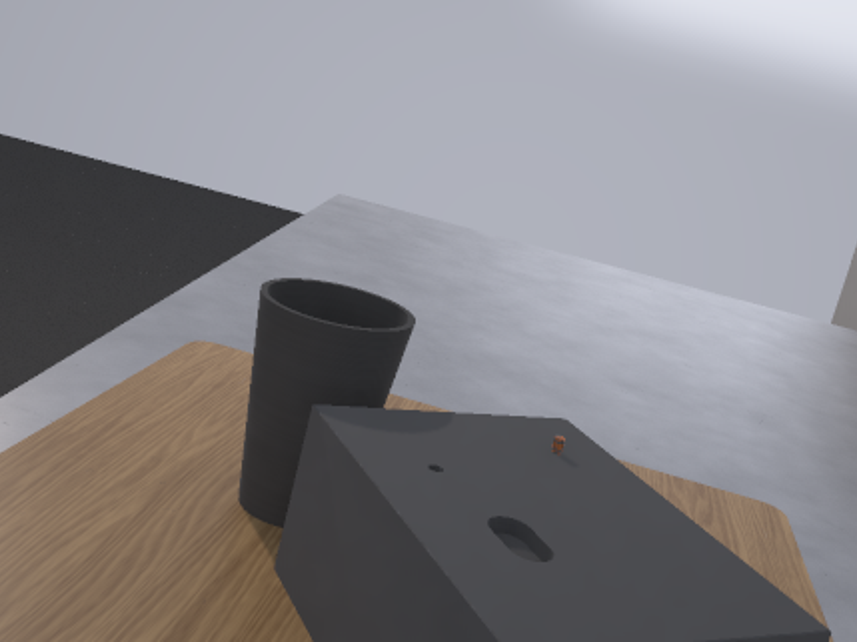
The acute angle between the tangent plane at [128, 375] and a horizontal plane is 3 degrees.
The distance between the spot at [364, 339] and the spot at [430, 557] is 13.7cm.
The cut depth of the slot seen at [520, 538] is 0.6cm.
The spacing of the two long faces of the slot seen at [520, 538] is 1.6cm.
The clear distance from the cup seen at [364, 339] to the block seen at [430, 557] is 2.2cm.
